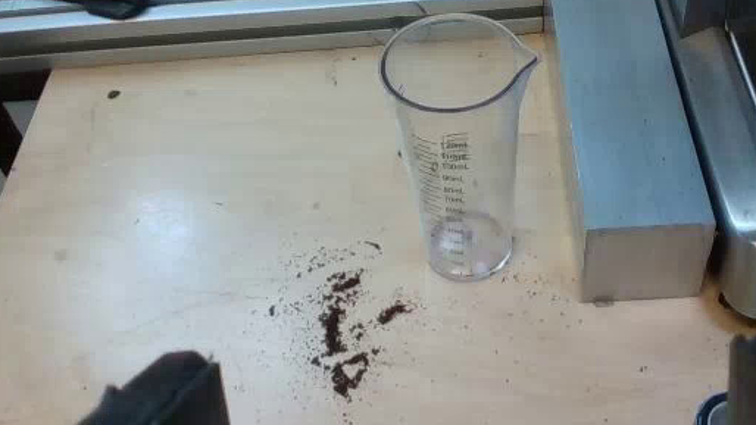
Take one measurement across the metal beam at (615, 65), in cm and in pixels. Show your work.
Real size: about 5.2 cm
Opposite edges: (556, 73), (670, 58)
Size in the image = sqrt((670 - 556)^2 + (73 - 58)^2) = 115 px
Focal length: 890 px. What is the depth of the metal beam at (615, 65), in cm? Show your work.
Depth = focal length * real size / size in the image = 890 * 5.2 / 115 = 40.2 cm
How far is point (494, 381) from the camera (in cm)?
36.3
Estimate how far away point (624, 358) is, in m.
0.37
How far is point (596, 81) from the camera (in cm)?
40.5
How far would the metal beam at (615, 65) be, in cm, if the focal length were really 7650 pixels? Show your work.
Depth = focal length * real size / size in the image = 7650 * 5.2 / 115 = 345.9 cm
